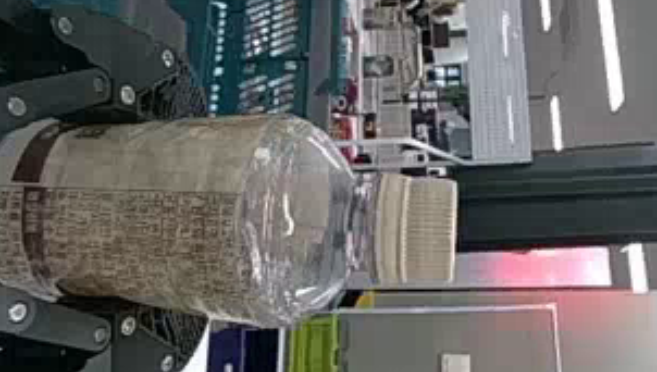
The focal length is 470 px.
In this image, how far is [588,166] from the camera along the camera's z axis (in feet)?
4.71

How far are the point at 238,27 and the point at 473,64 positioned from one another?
47.24 inches

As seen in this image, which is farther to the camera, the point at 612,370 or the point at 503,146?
the point at 612,370

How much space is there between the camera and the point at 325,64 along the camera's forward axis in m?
0.59

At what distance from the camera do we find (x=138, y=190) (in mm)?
131

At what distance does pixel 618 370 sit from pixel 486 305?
1.997 feet

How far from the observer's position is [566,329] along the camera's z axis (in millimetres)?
1950

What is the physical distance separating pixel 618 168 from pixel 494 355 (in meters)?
1.02

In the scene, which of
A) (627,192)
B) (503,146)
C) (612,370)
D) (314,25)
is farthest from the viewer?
(612,370)

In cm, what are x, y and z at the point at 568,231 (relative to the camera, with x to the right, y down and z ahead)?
(77.3, 14.6, 143.8)

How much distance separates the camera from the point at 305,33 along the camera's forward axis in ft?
2.00

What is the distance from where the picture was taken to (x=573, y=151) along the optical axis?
1515mm

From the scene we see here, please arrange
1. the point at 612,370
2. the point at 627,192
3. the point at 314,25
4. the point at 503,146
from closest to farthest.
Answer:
the point at 314,25
the point at 627,192
the point at 503,146
the point at 612,370

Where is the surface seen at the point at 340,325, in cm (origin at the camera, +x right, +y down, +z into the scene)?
(6.0, 65.0, 218.1)

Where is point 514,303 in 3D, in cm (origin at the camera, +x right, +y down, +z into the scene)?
(84.6, 53.4, 204.7)

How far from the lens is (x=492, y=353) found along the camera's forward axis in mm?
1993

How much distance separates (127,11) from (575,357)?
2.18 metres

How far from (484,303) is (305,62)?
70.78 inches

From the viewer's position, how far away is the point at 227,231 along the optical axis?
0.12 meters

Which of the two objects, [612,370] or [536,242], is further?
[612,370]

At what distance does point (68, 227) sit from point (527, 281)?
2.20m

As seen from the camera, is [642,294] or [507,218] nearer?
[507,218]

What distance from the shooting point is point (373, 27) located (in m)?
1.53
